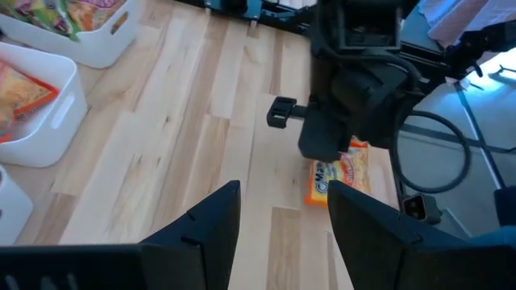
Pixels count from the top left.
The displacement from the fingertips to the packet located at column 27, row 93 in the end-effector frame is 33.4 cm left, 0.3 cm up and 26.5 cm forward.
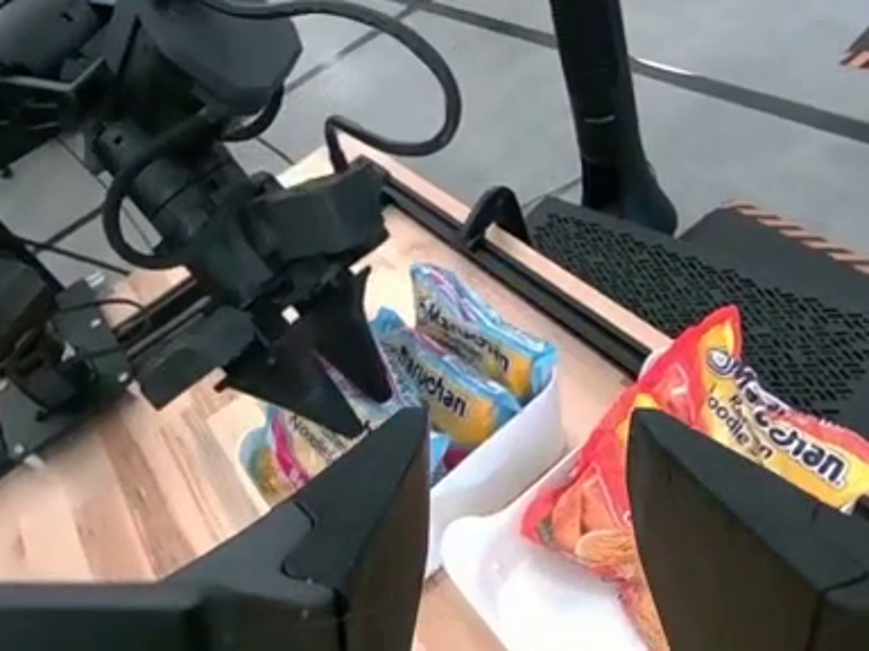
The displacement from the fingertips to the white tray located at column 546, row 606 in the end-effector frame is 3.9 cm right, 26.3 cm down and 25.7 cm forward.
